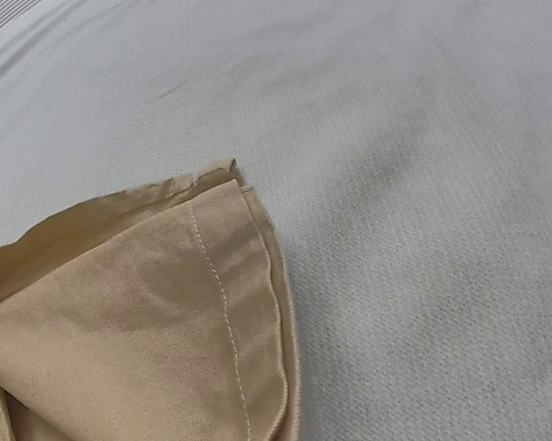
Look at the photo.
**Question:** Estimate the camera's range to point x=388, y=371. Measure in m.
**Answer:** 0.110 m

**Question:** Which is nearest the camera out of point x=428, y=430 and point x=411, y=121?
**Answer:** Point x=428, y=430

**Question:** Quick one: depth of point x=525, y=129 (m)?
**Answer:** 0.155 m

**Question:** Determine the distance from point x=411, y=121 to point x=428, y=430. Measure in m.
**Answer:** 0.140 m

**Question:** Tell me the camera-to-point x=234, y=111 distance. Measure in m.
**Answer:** 0.222 m

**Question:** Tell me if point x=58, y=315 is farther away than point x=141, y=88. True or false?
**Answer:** False

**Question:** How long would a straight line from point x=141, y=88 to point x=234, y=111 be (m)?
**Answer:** 0.108 m

